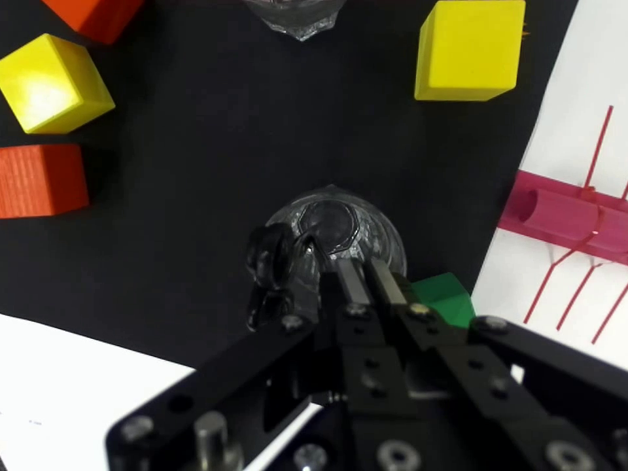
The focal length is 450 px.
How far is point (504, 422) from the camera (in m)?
0.078
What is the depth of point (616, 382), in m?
0.097
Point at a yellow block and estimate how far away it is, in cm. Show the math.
Location: (48, 79)
Opposite edges: (11, 108), (93, 63)
Apparent size = sqrt((93 - 11)^2 + (108 - 63)^2) = 94 px
Physical size ≈ 6.6 cm
Distance = focal length * physical size / apparent size = 450 * 6.6 / 94 = 31.6 cm
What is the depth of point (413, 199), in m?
0.336
